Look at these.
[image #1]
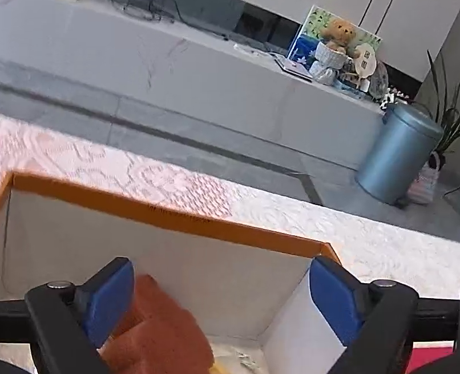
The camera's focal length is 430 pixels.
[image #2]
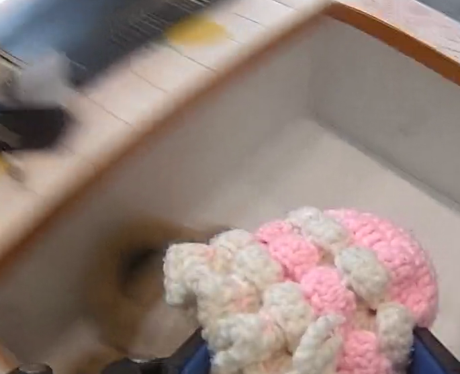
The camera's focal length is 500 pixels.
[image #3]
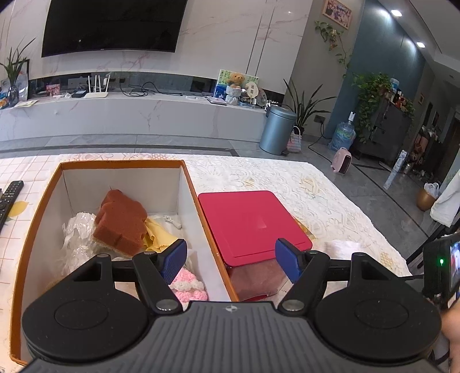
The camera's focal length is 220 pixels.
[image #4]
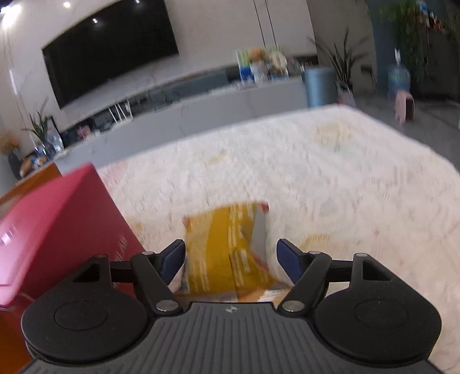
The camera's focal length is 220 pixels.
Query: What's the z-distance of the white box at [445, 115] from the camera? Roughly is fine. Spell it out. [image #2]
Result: Thirty-one centimetres.
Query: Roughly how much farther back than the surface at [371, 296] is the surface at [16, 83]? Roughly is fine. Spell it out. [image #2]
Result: Thirty centimetres.
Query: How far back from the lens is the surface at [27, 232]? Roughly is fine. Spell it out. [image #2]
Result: Twenty-three centimetres.
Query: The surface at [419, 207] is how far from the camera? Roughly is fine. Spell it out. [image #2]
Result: Thirty-five centimetres.
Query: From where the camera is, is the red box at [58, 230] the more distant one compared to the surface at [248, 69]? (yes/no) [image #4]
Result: No.
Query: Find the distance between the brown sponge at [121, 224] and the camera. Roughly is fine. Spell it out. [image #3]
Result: Twenty-six centimetres.
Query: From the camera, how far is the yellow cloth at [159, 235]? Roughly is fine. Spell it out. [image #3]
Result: Thirty-one centimetres.
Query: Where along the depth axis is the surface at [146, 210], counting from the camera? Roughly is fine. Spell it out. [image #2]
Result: Thirty centimetres.
